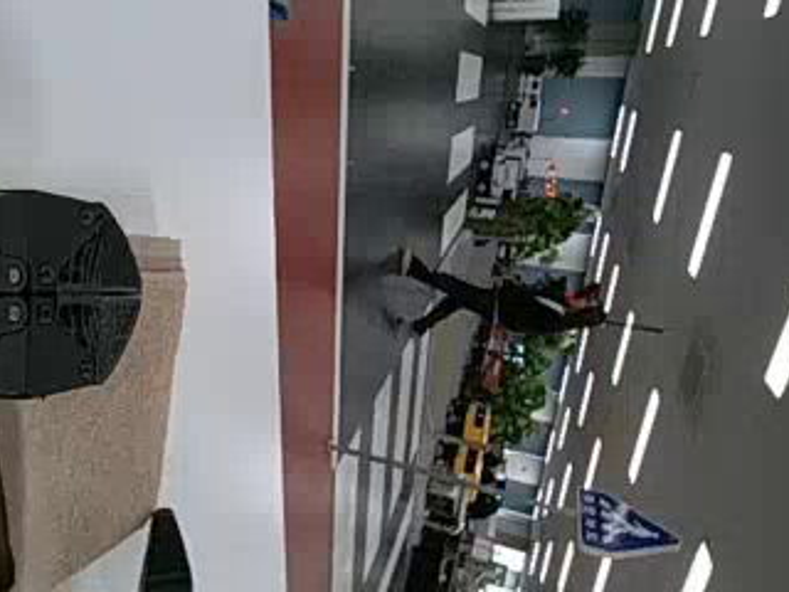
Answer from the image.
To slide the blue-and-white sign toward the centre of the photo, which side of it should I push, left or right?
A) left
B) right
B) right
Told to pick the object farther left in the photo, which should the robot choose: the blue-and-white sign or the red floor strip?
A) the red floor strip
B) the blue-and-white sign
A) the red floor strip
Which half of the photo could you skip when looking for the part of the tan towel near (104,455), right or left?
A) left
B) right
B) right
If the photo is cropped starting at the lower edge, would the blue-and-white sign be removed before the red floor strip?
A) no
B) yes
B) yes
